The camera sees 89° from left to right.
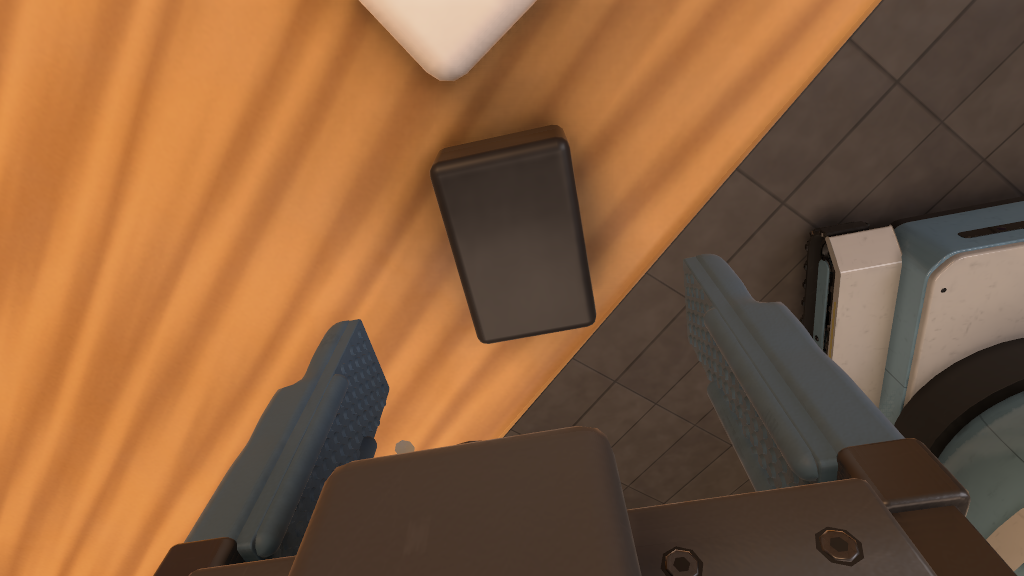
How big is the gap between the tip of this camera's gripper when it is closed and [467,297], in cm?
3.3

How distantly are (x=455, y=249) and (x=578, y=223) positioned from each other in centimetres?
4.2

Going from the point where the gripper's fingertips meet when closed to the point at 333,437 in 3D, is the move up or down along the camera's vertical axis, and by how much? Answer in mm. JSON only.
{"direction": "down", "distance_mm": 24}

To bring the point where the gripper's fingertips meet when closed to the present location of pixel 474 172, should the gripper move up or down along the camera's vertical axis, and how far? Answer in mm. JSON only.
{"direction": "up", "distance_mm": 48}

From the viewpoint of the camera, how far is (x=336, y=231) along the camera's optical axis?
0.646 feet

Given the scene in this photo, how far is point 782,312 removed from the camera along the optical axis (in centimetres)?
11.4

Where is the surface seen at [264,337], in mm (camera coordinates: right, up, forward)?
(-105, -21, 220)

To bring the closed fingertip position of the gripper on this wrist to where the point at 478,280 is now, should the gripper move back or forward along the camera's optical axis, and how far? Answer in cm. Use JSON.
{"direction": "forward", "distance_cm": 2.1}

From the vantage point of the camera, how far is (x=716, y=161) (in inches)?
7.23

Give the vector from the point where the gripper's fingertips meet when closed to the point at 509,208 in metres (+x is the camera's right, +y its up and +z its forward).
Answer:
(-0.005, 0.037, 0.008)

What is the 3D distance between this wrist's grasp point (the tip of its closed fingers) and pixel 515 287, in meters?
0.025

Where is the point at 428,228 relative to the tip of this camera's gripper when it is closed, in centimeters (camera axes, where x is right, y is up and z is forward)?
(-3.6, 3.5, 3.8)

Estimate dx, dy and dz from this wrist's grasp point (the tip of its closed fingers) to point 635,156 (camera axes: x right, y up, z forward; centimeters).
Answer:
(3.9, 5.8, 2.5)

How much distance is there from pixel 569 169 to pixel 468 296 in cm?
5.6

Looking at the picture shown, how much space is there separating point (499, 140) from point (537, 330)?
6.8cm

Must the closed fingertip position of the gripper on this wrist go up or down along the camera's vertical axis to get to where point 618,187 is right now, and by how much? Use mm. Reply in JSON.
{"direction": "up", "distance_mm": 48}

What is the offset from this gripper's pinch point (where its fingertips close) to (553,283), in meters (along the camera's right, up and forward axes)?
(0.010, 0.014, 0.021)

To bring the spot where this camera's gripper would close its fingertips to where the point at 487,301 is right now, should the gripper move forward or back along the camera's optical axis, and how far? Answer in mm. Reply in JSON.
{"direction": "forward", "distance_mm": 25}

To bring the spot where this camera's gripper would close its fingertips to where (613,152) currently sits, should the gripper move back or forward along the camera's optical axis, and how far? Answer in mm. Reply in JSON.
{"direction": "forward", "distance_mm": 25}

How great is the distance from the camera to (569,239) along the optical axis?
0.561 ft
